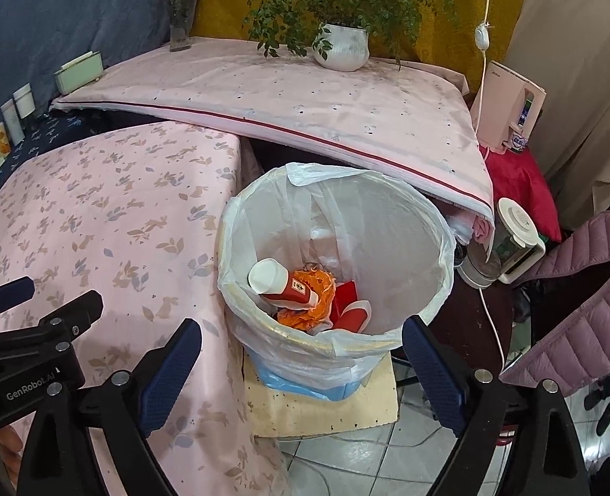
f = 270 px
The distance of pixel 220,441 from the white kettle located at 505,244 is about 63.4 centimetres.
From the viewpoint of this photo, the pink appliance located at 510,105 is 46.7 centimetres away.
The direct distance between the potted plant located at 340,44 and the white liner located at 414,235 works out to 56.8 centimetres.
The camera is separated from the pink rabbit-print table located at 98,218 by 28.2 centimetres.
